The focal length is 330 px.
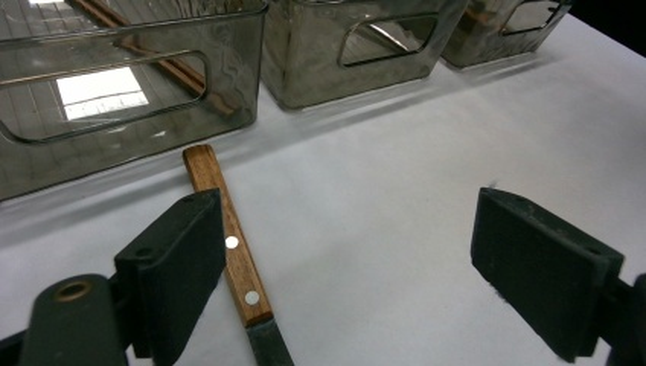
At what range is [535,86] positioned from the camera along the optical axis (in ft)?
1.069

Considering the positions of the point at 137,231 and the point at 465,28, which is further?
the point at 465,28

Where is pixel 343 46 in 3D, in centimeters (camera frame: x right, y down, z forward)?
(1.3, -8.5, 20.5)

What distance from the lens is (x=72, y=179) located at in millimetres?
163

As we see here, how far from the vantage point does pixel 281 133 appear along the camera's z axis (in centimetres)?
21.8

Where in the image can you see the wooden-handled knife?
[232,243]

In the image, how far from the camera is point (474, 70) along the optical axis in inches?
12.57

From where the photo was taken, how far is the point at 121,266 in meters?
0.062

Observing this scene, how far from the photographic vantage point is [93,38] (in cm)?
12.2

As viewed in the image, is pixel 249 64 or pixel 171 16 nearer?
pixel 249 64

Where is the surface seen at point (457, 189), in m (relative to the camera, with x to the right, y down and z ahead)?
(0.089, 0.004, 0.219)

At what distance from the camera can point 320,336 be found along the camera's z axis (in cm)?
14.7

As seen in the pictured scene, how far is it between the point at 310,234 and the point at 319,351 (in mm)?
57

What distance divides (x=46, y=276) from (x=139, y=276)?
11.6 centimetres

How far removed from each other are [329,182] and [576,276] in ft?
0.475

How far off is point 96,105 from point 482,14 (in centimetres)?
29.4

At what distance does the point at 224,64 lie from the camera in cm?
16.7

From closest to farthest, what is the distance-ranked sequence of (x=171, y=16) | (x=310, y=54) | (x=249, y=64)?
(x=249, y=64), (x=310, y=54), (x=171, y=16)
